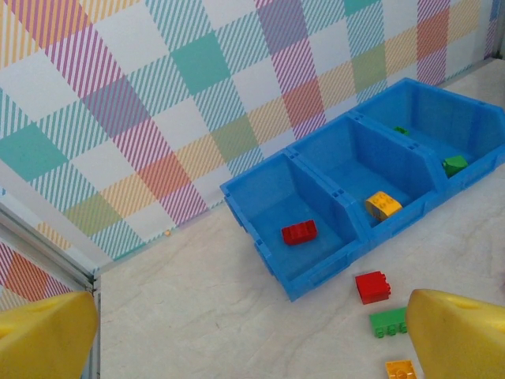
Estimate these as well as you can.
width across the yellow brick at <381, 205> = 4.8 cm.
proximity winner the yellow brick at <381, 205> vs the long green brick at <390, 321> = The long green brick.
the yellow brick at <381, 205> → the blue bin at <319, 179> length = 11.7 cm.
